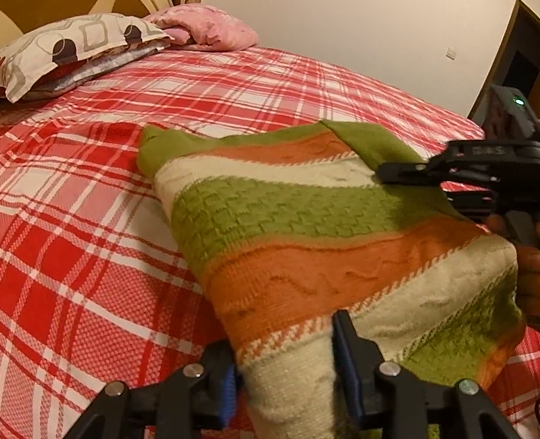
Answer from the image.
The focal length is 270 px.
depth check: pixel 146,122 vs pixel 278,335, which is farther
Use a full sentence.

Of pixel 146,122 and pixel 278,335, the one with the larger depth is pixel 146,122.

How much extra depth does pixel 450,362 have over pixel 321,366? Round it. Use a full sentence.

The distance from the camera to pixel 450,362 exceeds that to pixel 321,366 by 3cm.

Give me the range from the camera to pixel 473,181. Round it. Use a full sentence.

The estimated depth of pixel 473,181 from the camera is 15cm.

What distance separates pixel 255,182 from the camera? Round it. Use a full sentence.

Seen from the camera, pixel 255,182 lies at a depth of 16cm.

